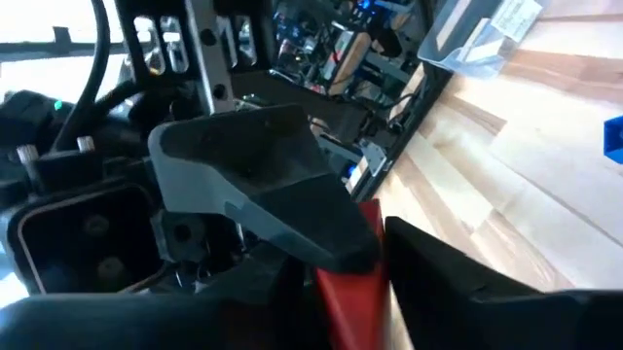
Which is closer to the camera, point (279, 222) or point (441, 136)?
point (279, 222)

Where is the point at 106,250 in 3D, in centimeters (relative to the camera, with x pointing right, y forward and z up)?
(-8.3, 12.5, -2.9)

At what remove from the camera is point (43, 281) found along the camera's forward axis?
111 millimetres

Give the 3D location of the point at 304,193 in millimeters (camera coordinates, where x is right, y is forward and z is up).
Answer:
(-3, 92, -4)

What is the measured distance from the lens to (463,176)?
0.429 metres

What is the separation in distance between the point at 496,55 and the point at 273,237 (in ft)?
1.622

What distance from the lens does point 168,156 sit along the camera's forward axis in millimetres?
103

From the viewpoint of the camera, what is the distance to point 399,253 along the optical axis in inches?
3.55

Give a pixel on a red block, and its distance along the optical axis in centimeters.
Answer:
[347, 291], 7.5 centimeters

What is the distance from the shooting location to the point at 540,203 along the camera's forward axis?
303mm

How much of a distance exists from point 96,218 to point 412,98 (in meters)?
0.617

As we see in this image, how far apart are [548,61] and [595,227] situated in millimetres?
224

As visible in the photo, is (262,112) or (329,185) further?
(262,112)

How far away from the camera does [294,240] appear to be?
0.081m

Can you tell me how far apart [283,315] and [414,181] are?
51.0 centimetres

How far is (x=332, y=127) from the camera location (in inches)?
22.80

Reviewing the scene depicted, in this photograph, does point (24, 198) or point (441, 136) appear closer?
point (24, 198)

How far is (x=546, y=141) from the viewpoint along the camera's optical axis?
0.328m
